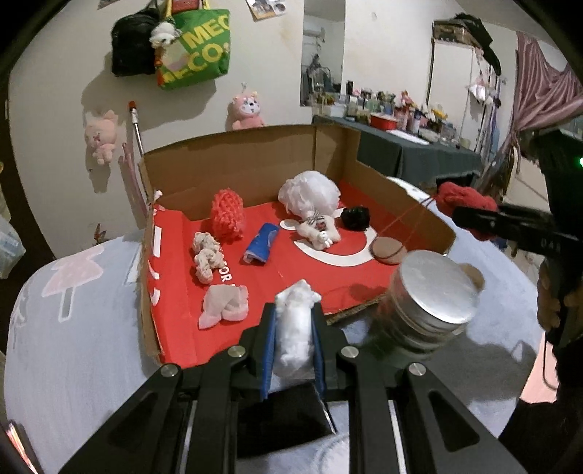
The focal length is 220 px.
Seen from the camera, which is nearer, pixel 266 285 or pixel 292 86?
pixel 266 285

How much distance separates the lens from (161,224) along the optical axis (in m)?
0.277

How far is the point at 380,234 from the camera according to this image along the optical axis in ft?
1.103

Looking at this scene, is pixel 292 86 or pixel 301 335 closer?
pixel 301 335

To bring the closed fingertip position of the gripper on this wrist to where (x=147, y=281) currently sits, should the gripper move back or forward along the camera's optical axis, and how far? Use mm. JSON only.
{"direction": "forward", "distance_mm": 48}

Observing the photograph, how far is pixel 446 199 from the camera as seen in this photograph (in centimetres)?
16.1

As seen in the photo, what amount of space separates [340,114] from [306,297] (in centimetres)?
136.0

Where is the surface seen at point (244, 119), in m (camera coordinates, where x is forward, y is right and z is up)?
(0.943, -0.235, 0.657)

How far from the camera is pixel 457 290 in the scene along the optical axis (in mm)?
101

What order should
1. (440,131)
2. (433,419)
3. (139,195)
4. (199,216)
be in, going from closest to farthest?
(433,419)
(199,216)
(139,195)
(440,131)

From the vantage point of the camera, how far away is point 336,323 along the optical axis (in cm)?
22.0

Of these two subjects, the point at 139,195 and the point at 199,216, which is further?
the point at 139,195

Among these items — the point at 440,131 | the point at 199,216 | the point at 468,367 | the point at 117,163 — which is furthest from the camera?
the point at 440,131

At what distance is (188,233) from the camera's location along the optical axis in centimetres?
30.7

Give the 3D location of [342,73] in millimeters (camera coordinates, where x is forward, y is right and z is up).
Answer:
(1032, 313, 1109)

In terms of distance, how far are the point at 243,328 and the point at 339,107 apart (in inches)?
52.69

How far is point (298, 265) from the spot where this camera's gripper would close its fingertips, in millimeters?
149

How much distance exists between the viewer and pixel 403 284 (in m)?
0.105

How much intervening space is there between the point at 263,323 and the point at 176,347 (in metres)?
0.124

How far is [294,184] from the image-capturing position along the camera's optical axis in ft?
1.110

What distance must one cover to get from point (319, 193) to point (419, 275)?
0.233 m

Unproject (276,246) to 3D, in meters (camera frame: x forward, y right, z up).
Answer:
(0.304, -0.021, 0.008)

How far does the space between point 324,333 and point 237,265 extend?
0.663 feet

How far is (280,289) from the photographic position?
24.9cm

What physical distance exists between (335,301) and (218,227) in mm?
176

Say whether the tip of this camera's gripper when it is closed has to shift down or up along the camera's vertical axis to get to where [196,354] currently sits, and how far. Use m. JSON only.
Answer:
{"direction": "down", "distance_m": 0.057}

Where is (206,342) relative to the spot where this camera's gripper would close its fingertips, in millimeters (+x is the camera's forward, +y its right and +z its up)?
(58, -81, -50)
